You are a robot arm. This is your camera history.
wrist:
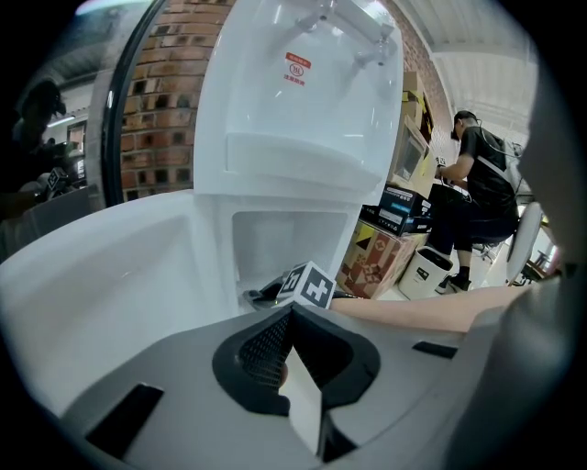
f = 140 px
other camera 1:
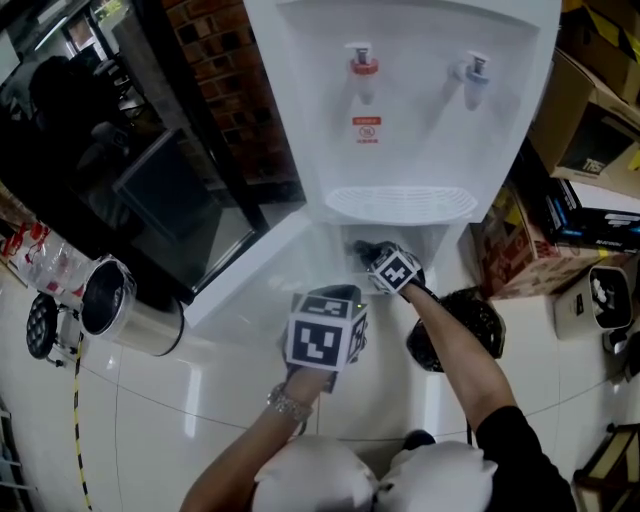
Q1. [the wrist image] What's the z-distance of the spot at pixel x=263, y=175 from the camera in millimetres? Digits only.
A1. 124

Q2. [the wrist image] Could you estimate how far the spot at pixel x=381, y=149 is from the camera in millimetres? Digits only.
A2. 190

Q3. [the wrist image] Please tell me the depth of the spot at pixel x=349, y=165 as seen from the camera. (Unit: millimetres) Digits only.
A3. 135

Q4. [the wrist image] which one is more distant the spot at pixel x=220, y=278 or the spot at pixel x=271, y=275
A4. spot at pixel x=271, y=275

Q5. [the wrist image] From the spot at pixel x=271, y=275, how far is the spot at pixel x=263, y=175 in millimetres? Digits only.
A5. 369

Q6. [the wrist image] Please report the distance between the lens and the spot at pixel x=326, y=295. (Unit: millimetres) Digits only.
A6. 204

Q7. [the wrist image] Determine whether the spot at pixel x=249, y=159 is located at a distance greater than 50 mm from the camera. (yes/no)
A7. yes

